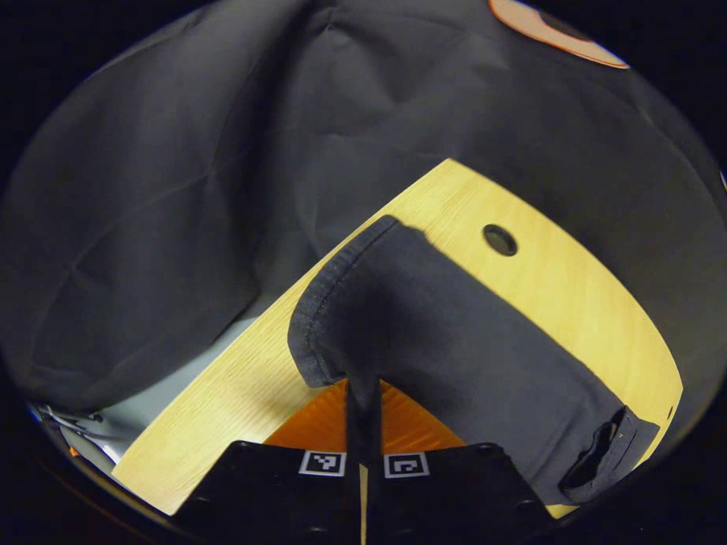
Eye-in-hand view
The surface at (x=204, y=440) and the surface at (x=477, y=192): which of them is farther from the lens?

the surface at (x=477, y=192)

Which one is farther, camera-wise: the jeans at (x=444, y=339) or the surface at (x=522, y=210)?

the surface at (x=522, y=210)

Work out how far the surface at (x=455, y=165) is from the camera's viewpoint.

14.8 inches

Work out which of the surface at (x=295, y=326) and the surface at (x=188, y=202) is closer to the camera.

the surface at (x=295, y=326)

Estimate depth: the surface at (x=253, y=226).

21.6 inches

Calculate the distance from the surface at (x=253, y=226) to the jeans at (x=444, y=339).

20.2 inches

